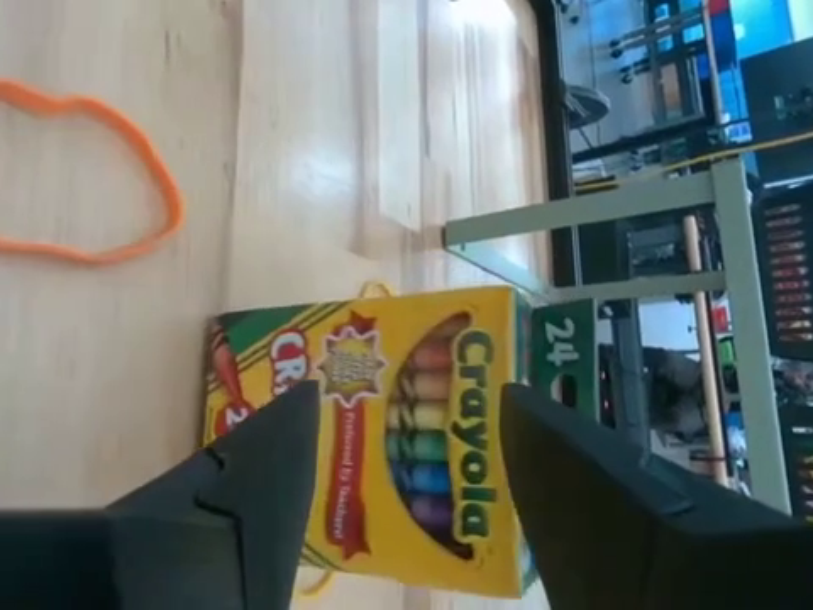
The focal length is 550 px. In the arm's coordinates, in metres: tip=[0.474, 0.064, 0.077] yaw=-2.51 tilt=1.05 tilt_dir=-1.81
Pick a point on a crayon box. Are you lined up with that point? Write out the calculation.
Crayon box: pixel (412, 358)
Going straight down, the gripper lands at: (155, 412)
Gap right in the picture ≈ 0.029 m
Gap up in the picture ≈ 0.014 m
Picture right, in the arm's axes = (cos(yaw), sin(yaw)) = (cos(-2.51), sin(-2.51)) = (-0.807, -0.590)
Picture up, in the arm's axes = (-sin(yaw), cos(yaw)) = (0.590, -0.807)
Move = gap right × picture right + gap up × picture up = 0.029 × (-0.807, -0.590) + 0.014 × (0.590, -0.807) = (-0.015, -0.028) m
Goal = tip + move = (0.474, 0.064) + (-0.015, -0.028) = (0.459, 0.036) m
Length of the move = √((-0.015)² + (-0.028)²) = 0.032 m
Lined up (within 0.02 m)? 0.032 ≥ 0.02, so no
